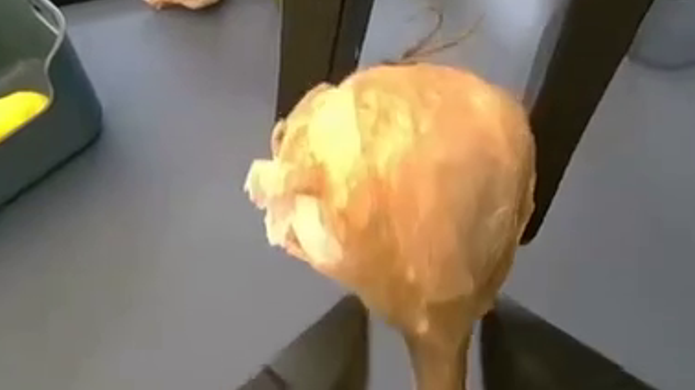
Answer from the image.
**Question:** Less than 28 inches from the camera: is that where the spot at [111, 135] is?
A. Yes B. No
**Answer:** A

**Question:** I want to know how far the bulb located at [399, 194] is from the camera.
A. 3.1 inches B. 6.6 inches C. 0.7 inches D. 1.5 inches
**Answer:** A

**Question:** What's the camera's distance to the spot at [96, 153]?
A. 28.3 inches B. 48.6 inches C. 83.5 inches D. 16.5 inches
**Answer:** D

